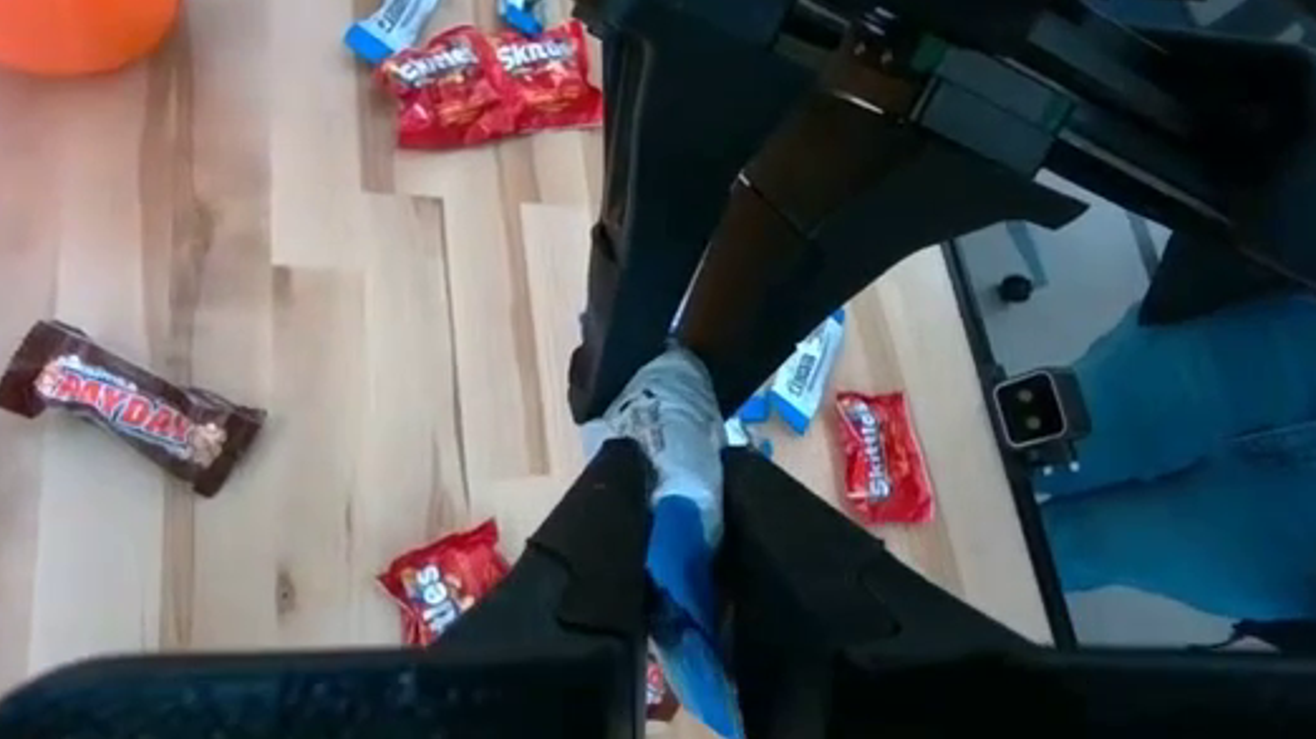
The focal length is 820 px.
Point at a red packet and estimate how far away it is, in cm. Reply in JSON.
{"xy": [886, 467], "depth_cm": 48.5}
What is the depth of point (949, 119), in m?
0.106
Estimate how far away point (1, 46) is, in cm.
35.5
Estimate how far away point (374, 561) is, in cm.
36.9
